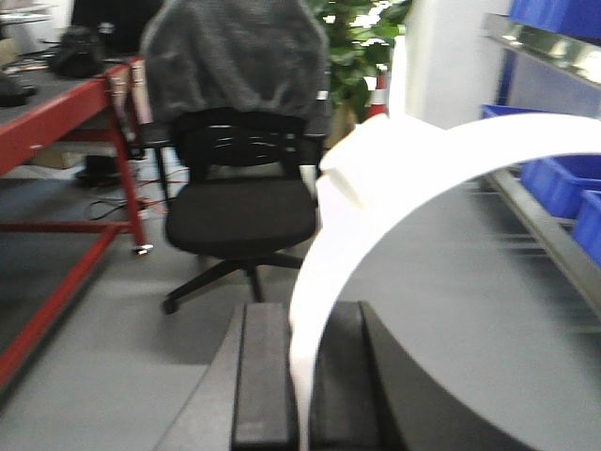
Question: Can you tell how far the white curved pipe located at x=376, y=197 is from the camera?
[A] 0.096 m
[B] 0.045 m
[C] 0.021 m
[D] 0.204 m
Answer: A

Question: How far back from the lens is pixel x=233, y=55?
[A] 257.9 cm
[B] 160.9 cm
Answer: B

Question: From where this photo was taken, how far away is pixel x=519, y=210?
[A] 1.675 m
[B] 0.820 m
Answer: A

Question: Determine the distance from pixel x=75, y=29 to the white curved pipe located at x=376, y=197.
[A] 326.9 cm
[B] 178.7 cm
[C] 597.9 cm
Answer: B

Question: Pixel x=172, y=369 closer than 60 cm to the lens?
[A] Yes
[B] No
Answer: B

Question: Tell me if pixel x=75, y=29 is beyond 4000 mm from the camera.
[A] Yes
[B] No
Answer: B

